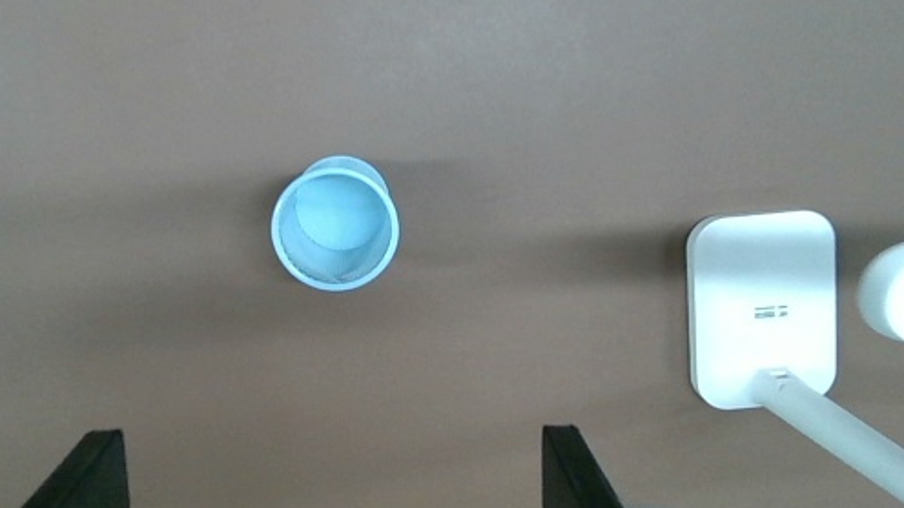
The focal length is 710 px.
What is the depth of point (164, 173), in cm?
59.4
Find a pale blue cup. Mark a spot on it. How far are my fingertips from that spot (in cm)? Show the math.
Where the fingertips would meet: pixel (335, 439), depth ≈ 16.4 cm
Pale blue cup: pixel (334, 217), depth ≈ 59.1 cm
Ahead = object depth - fingertip depth = 59.1 - 16.4 = 42.7 cm
Right of the fingertips ≈ -2.9 cm
Down from the fingertips ≈ -3.1 cm
Straight-line distance = sqrt(ahead^2 + right^2 + down^2) = sqrt(42.7^2 + (-2.9)^2 + (-3.1)^2) = 42.9 cm
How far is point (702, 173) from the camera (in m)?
0.587
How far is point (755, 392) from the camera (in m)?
0.591
